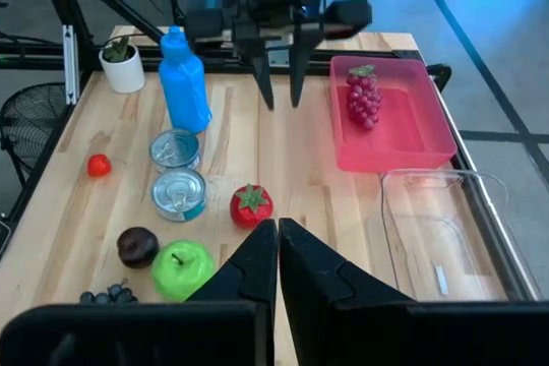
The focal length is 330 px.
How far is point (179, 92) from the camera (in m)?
0.541
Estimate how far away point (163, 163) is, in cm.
54.9
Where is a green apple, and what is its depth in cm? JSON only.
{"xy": [184, 264], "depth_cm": 40.8}
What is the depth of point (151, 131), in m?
0.631
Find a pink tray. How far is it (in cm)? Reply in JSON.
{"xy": [410, 140], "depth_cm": 62.4}
